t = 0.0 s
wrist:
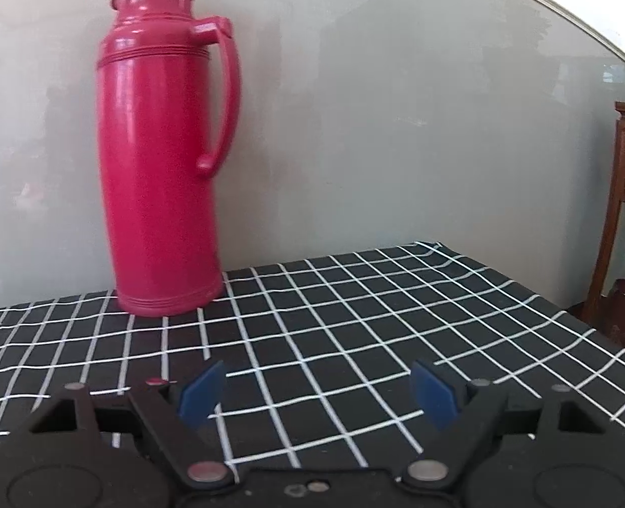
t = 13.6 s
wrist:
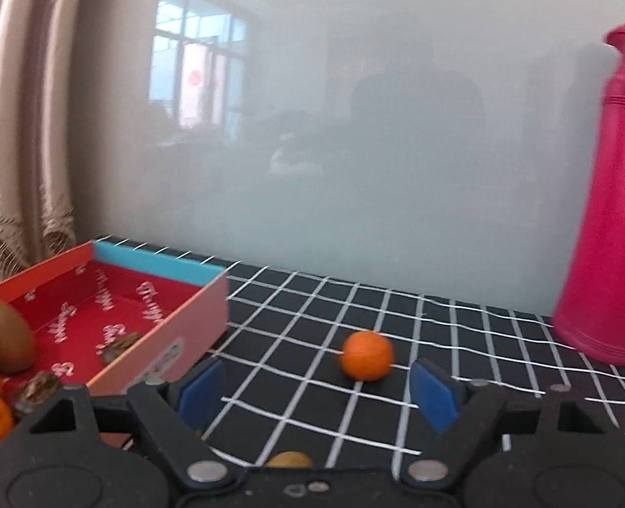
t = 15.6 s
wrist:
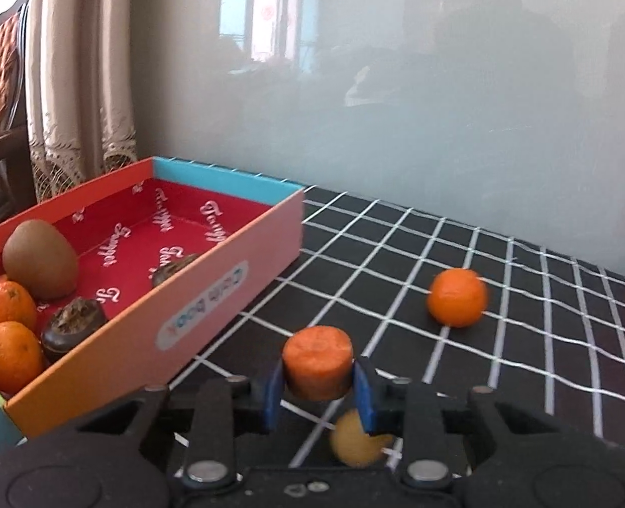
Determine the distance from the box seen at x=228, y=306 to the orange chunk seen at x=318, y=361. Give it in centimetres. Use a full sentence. The distance of the box seen at x=228, y=306 from the orange chunk seen at x=318, y=361 is about 10 cm.
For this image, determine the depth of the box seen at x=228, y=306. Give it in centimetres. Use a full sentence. The box seen at x=228, y=306 sits 22 cm from the camera.
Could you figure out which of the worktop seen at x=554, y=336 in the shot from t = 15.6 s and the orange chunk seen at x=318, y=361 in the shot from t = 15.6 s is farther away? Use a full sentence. Of the worktop seen at x=554, y=336 in the shot from t = 15.6 s and the orange chunk seen at x=318, y=361 in the shot from t = 15.6 s, the one with the larger depth is the worktop.
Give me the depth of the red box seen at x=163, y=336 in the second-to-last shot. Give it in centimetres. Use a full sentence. The camera is separated from the red box seen at x=163, y=336 in the second-to-last shot by 22 cm.
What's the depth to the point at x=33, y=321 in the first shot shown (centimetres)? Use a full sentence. Relative to the camera, the point at x=33, y=321 in the first shot shown sits at a depth of 34 cm.
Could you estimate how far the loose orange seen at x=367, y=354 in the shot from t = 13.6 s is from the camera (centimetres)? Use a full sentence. From the lens, the loose orange seen at x=367, y=354 in the shot from t = 13.6 s is about 26 cm away.
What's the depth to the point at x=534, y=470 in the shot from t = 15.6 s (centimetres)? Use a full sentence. The point at x=534, y=470 in the shot from t = 15.6 s sits 5 cm from the camera.
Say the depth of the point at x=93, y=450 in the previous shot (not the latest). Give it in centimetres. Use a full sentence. From the look of it, the point at x=93, y=450 in the previous shot (not the latest) is 5 cm from the camera.
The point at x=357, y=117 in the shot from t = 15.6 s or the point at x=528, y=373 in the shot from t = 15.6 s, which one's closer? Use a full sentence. Weighing the point at x=528, y=373 in the shot from t = 15.6 s against the point at x=357, y=117 in the shot from t = 15.6 s for camera distance, the nearer is the point at x=528, y=373 in the shot from t = 15.6 s.
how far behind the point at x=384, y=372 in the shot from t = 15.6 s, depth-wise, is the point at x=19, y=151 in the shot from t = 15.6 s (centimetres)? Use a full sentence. The additional distance from the camera to the point at x=19, y=151 in the shot from t = 15.6 s, beyond the point at x=384, y=372 in the shot from t = 15.6 s, is 33 cm.
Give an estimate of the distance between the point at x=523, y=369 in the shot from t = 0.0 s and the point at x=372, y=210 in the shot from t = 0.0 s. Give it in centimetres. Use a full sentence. The real-world distance between the point at x=523, y=369 in the shot from t = 0.0 s and the point at x=372, y=210 in the shot from t = 0.0 s is approximately 35 cm.
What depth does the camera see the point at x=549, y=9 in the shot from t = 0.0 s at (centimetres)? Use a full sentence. The z-distance from the camera to the point at x=549, y=9 in the shot from t = 0.0 s is 58 cm.
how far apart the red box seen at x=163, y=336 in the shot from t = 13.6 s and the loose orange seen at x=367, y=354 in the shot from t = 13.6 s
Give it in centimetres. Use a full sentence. The red box seen at x=163, y=336 in the shot from t = 13.6 s and the loose orange seen at x=367, y=354 in the shot from t = 13.6 s are 14 cm apart.
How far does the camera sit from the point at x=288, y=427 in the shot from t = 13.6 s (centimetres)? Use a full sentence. Relative to the camera, the point at x=288, y=427 in the shot from t = 13.6 s sits at a depth of 22 cm.
